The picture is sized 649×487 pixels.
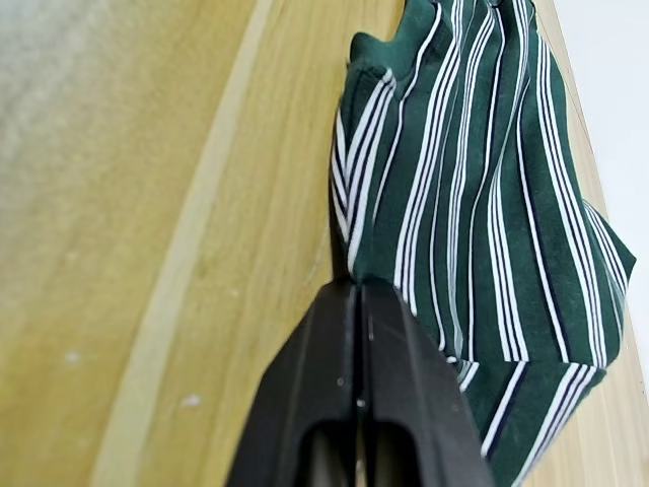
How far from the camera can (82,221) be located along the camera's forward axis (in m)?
0.080

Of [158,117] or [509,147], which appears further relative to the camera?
[509,147]

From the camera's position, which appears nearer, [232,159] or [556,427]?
[232,159]

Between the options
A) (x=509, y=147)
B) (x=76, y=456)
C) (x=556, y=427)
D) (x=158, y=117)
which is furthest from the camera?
(x=509, y=147)

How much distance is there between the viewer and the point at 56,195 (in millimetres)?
78

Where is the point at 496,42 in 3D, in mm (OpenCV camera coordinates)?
(114, -153, 215)

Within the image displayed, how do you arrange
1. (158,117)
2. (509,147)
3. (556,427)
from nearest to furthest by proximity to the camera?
(158,117) → (556,427) → (509,147)

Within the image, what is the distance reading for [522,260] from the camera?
164 millimetres

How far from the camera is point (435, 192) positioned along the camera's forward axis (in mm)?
143

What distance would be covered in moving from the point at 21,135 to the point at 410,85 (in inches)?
5.66

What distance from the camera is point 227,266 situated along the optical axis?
98 mm

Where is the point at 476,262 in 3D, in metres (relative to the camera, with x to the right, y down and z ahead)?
(0.071, 0.001, 0.153)

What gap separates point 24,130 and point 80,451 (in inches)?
3.13

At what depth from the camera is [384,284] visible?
8.4 cm

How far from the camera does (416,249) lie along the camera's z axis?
12.8 cm

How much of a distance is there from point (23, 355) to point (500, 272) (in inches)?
6.98

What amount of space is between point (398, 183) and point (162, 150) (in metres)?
0.086

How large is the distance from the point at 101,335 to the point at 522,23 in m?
0.351

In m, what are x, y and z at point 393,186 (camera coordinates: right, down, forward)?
(0.025, -0.030, 0.125)

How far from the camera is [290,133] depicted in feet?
0.381

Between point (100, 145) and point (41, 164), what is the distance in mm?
15

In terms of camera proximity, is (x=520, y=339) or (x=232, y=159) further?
(x=520, y=339)

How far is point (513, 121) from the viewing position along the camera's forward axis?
0.201 meters
